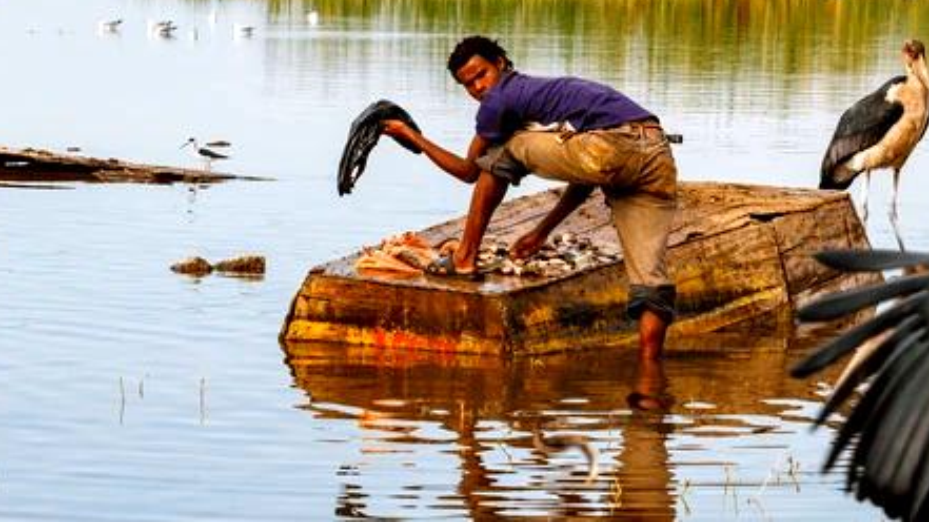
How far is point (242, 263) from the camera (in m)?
15.188
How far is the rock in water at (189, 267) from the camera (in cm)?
1507.4
